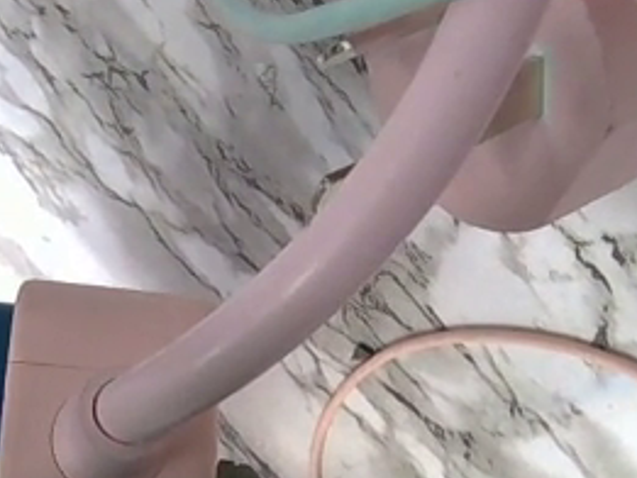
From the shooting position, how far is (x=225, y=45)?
0.751 ft

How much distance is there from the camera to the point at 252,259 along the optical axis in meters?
0.257

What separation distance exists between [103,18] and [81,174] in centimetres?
5.5

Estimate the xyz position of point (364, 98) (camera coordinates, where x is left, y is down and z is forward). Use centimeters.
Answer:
(-0.9, -2.9, 21.2)

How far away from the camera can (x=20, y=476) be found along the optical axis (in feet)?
0.366

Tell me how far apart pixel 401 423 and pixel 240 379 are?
6.29 inches

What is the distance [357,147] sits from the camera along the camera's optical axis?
0.219 meters

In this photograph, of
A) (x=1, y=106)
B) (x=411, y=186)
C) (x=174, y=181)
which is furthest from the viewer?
(x=1, y=106)

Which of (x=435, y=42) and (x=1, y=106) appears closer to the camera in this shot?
(x=435, y=42)

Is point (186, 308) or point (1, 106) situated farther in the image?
point (1, 106)

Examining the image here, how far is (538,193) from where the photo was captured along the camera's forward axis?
112 millimetres

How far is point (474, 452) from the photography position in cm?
23.8

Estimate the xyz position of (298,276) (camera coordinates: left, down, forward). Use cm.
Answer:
(0.2, 0.4, 9.0)

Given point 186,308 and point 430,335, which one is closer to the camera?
point 186,308

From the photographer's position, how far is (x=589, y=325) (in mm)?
204

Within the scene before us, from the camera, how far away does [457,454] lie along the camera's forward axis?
242 mm

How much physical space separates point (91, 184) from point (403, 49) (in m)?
0.191

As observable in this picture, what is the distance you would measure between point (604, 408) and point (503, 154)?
11.5 cm

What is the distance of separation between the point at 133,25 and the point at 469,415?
127mm

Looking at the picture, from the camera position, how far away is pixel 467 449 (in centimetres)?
24.0

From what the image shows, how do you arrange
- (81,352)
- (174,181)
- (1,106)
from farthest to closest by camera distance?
(1,106)
(174,181)
(81,352)

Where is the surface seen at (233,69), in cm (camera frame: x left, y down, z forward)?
(2.1, -3.9, 23.0)

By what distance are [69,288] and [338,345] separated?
0.434ft
